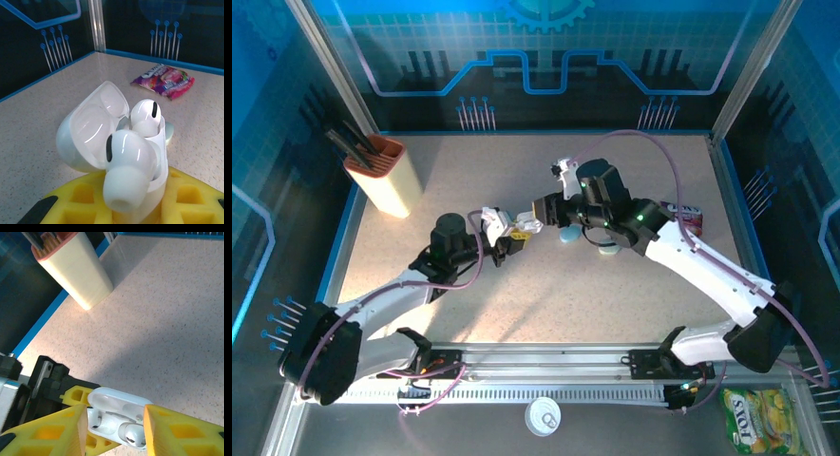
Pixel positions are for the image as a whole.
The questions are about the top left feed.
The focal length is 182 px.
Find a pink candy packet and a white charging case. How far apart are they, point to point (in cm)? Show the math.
Pink candy packet: at (165, 81), depth ≈ 50.6 cm
White charging case: at (90, 133), depth ≈ 6.0 cm
Offset in the image plane ≈ 13.4 cm
Depth offset = 50.6 - 6.0 = 44.6 cm
Straight-line distance = √(offset in the image plane² + depth offset²) = √(13.4² + 44.6²) = 46.6 cm
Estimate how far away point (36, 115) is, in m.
0.447
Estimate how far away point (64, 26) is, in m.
0.664
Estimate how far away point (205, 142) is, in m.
0.371
